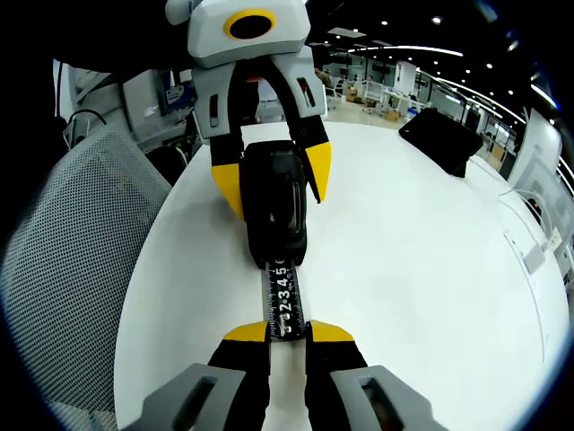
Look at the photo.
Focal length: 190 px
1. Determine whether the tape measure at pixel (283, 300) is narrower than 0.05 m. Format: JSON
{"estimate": true}
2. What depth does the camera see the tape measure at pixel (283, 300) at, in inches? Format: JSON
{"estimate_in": 5.0}
